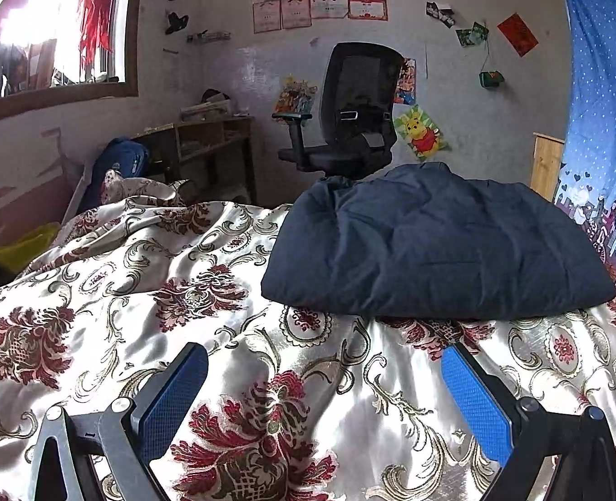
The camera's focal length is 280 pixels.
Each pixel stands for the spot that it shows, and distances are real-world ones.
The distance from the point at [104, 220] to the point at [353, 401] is 681 millimeters.
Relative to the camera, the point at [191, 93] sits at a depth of 1646 millimeters.
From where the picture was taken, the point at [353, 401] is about 256 millimeters away.
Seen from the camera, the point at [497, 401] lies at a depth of 62 millimeters.
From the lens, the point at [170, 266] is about 480 millimeters away.
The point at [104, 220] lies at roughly 564 millimeters from the camera.
